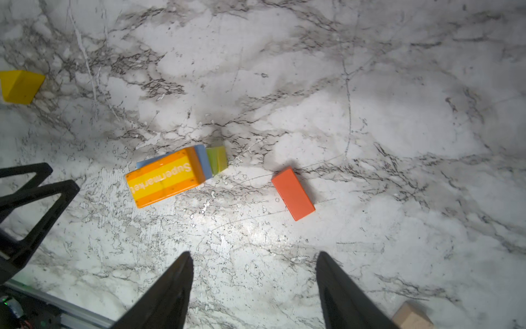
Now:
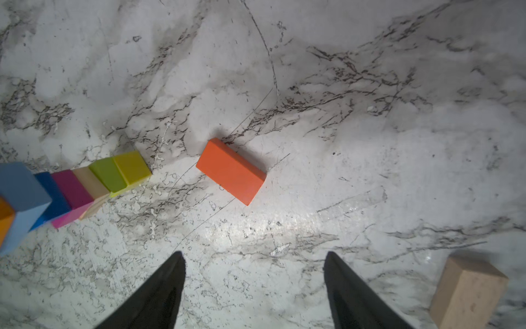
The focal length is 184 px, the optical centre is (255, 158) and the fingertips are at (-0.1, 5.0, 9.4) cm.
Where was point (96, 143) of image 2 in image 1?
[191, 125]
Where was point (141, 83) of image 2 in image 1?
[252, 104]
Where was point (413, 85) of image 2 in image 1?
[424, 193]
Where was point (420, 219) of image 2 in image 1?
[397, 273]
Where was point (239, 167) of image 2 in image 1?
[302, 193]
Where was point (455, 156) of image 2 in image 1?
[430, 243]
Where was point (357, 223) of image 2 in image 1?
[359, 260]
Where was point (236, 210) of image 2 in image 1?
[280, 219]
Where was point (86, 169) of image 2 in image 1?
[192, 151]
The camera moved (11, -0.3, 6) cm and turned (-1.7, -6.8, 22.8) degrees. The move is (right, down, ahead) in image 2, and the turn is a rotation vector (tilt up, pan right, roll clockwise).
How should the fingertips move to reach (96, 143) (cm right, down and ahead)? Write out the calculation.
In image 1: (191, 125)
Lens distortion: small
Without the rotation = (191, 125) rotated by (1.7, 6.8, -22.8) degrees = (205, 143)
Shift in x = 205 - 96 = 109 px
Pixels from centre = 205 - 255 = -50 px
Depth = (focal length * move right - pixels from centre * move ahead) / shift = (184 * 11 - (-50) * 6) / 109 = (2024 - (-300)) / 109 = 2324 / 109 = 21.3 cm
Right of the camera ~ -18.5 cm
Down from the camera ~ -1.6 cm
From the fingertips = (right, down, depth) - fingertips = (-18.5, -1.6, 21.3) - (-0.1, 5.0, 9.4) = (-18.4, -6.6, 11.9) cm
Between the fingers? no
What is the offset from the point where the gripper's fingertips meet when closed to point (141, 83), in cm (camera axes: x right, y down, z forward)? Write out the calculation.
In image 1: (252, 104)
Lens distortion: small
Without the rotation = (252, 104) rotated by (1.7, 6.8, -22.8) degrees = (251, 99)
Shift in x = 251 - 141 = 110 px
Pixels from centre = 251 - 255 = -4 px
Depth = (focal length * move right - pixels from centre * move ahead) / shift = (184 * 11 - (-4) * 6) / 110 = (2024 - (-24)) / 110 = 2048 / 110 = 18.6 cm
Right of the camera ~ -11.6 cm
Down from the camera ~ -7.0 cm
From the fingertips = (right, down, depth) - fingertips = (-11.6, -7.0, 18.6) - (-0.1, 5.0, 9.4) = (-11.5, -12.0, 9.2) cm
Between the fingers? no
